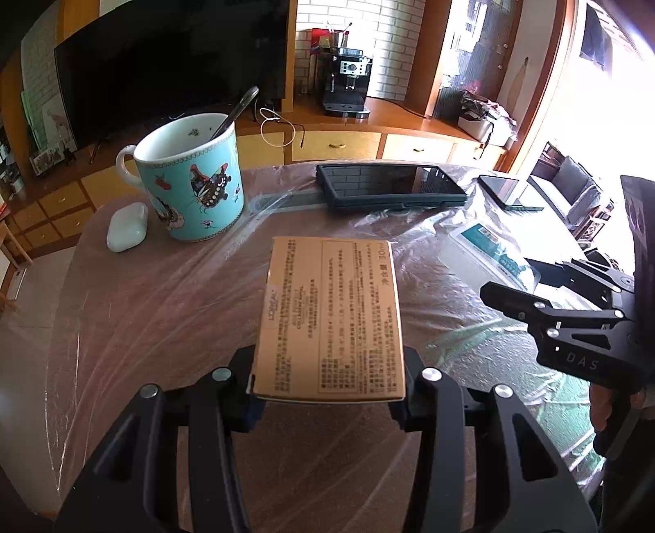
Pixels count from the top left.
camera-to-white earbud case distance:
17.2 centimetres
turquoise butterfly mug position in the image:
193,181
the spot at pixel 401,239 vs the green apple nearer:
no green apple in this image
